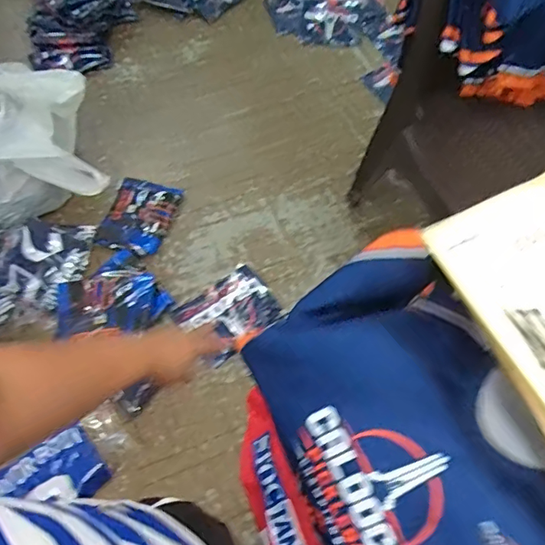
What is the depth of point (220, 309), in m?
1.377
